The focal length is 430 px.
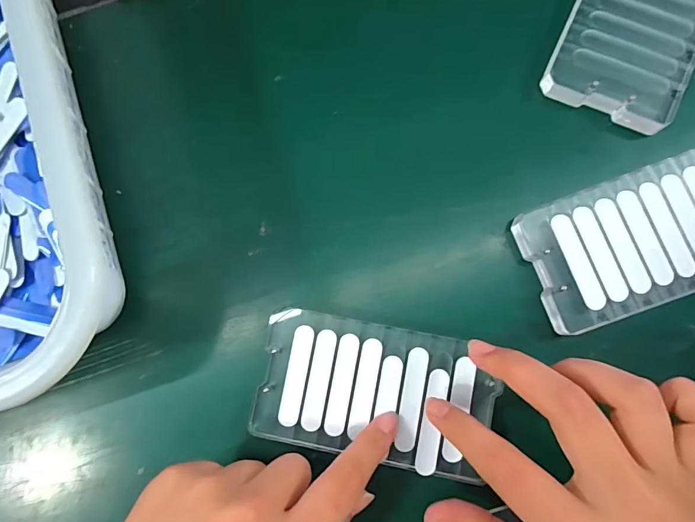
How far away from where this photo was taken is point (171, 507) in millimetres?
160

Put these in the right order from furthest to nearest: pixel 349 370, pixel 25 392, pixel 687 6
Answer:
pixel 687 6
pixel 349 370
pixel 25 392

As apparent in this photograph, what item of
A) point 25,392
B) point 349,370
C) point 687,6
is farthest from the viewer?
point 687,6

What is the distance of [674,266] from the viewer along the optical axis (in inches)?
8.79

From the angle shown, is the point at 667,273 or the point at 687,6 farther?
the point at 687,6

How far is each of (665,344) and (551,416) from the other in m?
0.108

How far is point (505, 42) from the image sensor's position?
0.263 metres

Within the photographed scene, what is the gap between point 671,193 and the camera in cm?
23.0

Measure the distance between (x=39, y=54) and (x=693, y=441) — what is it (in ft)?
0.995

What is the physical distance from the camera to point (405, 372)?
0.716 feet

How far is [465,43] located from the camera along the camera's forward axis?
26.7 centimetres

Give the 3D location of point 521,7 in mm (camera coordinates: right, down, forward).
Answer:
(101, -149, 264)

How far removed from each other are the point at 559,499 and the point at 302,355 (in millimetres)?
126

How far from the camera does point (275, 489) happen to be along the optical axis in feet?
0.571

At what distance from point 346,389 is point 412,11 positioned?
0.749 feet

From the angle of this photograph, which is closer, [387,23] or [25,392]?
[25,392]

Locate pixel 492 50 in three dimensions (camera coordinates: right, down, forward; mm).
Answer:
(85, -124, 264)

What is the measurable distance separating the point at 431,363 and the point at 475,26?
0.202m

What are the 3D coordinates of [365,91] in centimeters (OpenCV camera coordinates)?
(1.0, -10.2, 26.5)

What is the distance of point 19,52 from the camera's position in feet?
0.560

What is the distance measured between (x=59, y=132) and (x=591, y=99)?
262mm

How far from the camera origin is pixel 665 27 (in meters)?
0.246

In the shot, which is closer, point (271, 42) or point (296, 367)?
point (296, 367)
